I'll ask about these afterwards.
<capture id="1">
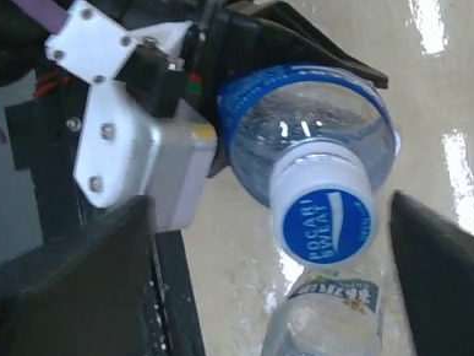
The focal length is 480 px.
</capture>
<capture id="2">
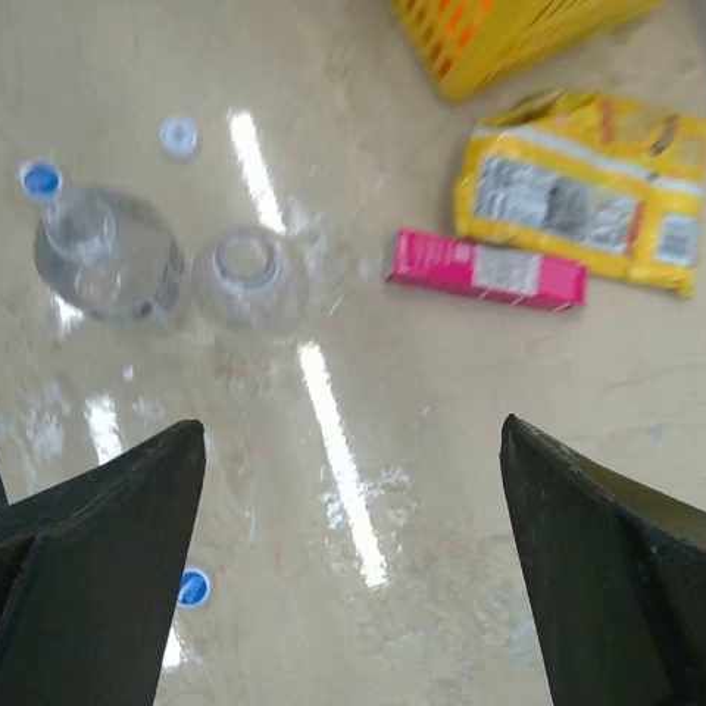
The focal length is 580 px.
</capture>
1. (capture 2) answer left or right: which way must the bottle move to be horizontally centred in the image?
Right.
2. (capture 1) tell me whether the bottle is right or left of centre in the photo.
Right.
